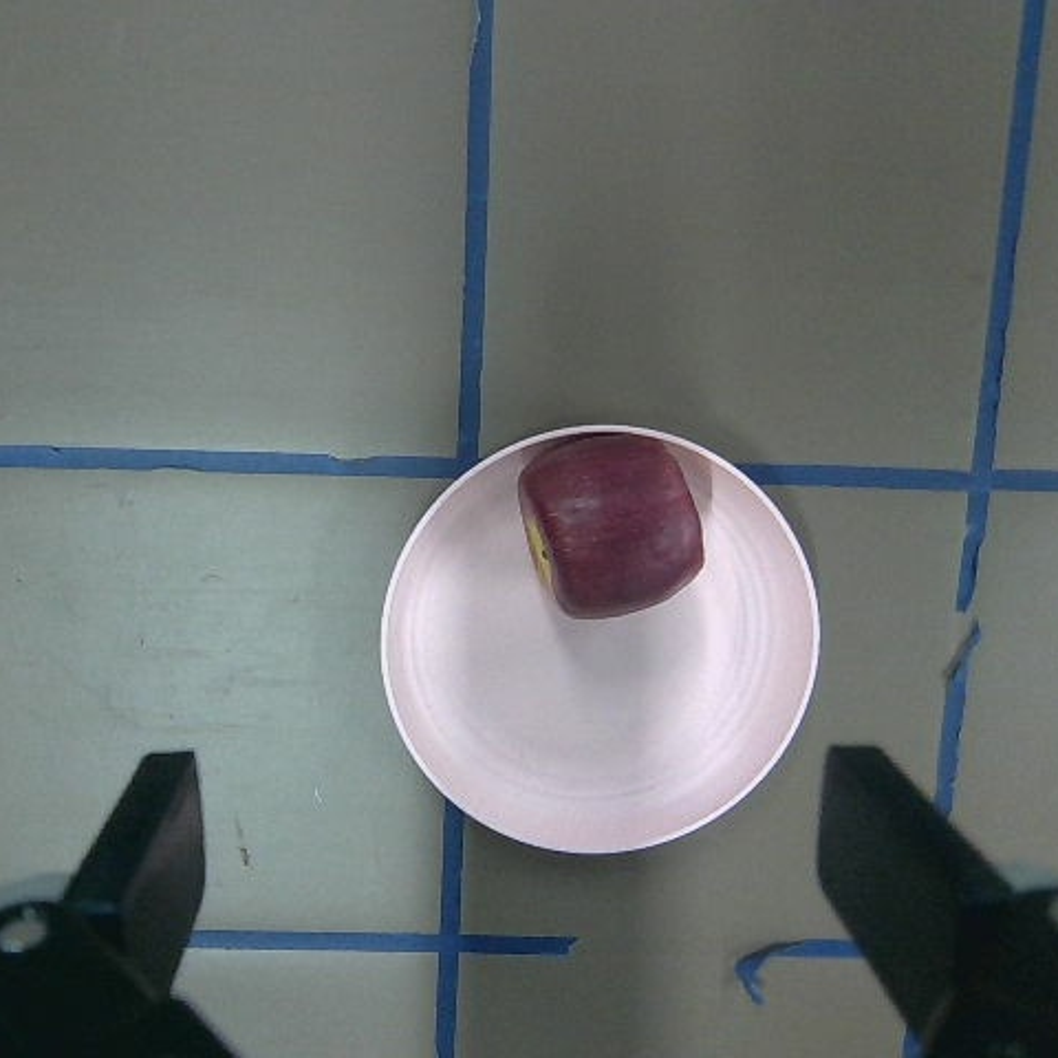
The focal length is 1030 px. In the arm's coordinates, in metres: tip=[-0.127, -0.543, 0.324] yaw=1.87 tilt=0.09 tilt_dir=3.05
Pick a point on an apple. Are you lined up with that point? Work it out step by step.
Apple: at (609, 512)
Spot straight below the gripper: (453, 525)
Gap right in the image ≈ 0.060 m
Gap up in the image ≈ 0.012 m
Image right, in the arm's axes = (cos(yaw), sin(yaw)) = (cos(1.87), sin(1.87)) = (-0.295, 0.956)
Image up, in the arm's axes = (-sin(yaw), cos(yaw)) = (-0.956, -0.295)
Move = gap right × image right + gap up × image up = 0.060 × (-0.295, 0.956) + 0.012 × (-0.956, -0.295) = (-0.029, 0.054) m
Goal = tip + move = (-0.127, -0.543) + (-0.029, 0.054) = (-0.156, -0.489) m
Length of the move = √((-0.029)² + 0.054²) = 0.061 m
Lined up (within 0.02 m)? 0.061 ≥ 0.02, so no
